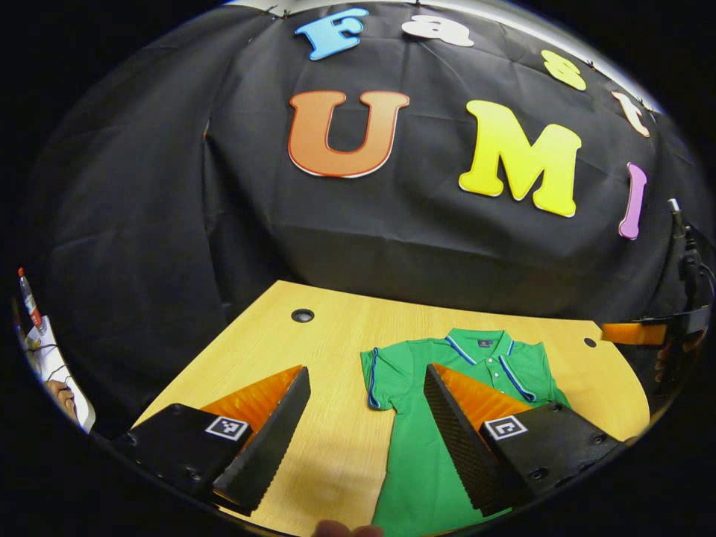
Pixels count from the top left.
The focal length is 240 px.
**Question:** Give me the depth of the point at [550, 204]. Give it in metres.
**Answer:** 0.440 metres.

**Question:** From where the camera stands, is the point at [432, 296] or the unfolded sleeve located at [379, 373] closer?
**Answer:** The unfolded sleeve located at [379, 373].

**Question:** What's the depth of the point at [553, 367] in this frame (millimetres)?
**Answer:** 349 millimetres.

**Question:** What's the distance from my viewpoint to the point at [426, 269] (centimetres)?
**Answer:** 58.7 centimetres.

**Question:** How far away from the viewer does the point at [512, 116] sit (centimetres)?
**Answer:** 38.6 centimetres.

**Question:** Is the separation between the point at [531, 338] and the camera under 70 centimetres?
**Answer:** Yes.

